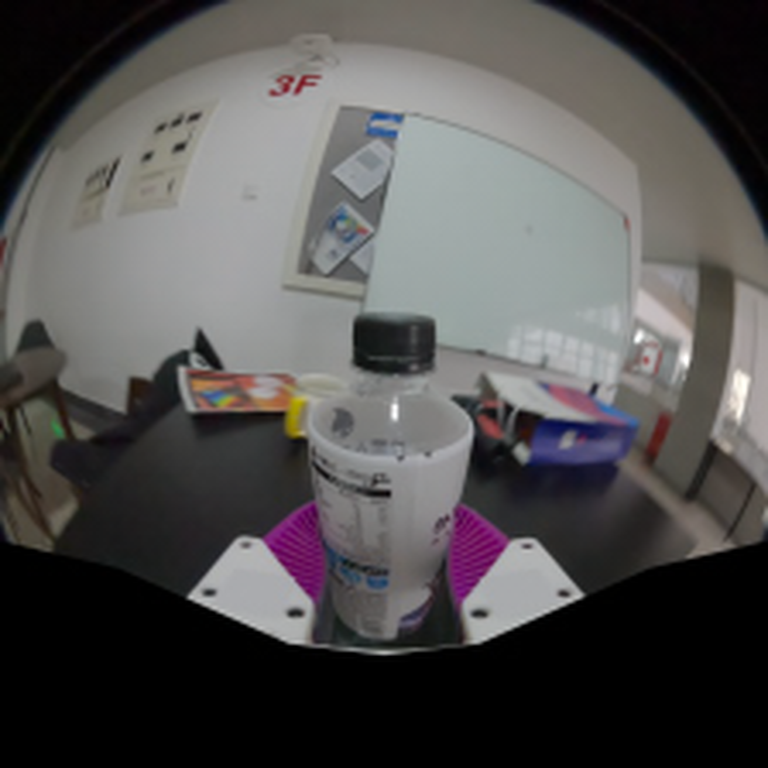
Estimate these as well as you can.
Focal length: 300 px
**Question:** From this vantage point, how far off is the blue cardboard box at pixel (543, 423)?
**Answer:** 19.8 inches

